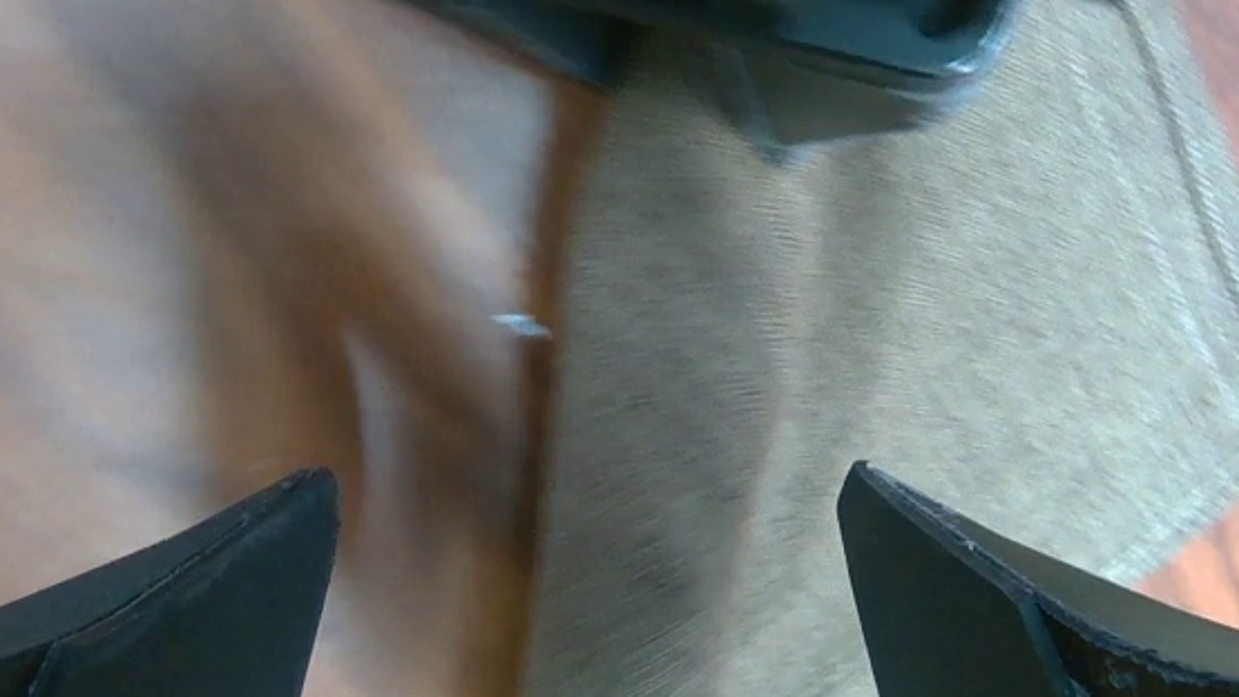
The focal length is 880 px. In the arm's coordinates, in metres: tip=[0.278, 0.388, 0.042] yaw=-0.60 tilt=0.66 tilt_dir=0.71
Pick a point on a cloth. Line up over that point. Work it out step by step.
Cloth: at (1014, 302)
Spot straight below the gripper: (559, 438)
Error right in the picture: about 0.098 m
Error up in the picture: about 0.026 m
Picture right, in the arm's axes = (cos(yaw), sin(yaw)) = (cos(-0.60), sin(-0.60)) = (0.825, -0.565)
Picture up, in the arm's axes = (-sin(yaw), cos(yaw)) = (0.565, 0.825)
Move = error right * picture right + error up * picture up = 0.098 * (0.825, -0.565) + 0.026 * (0.565, 0.825) = (0.096, -0.034) m
New position = tip + move = (0.278, 0.388) + (0.096, -0.034) = (0.374, 0.354) m
Distance to move = sqrt(0.096^2 + (-0.034)^2) = 0.102 m
Lined up already (within 0.02 m)? 0.102 >= 0.02, so no
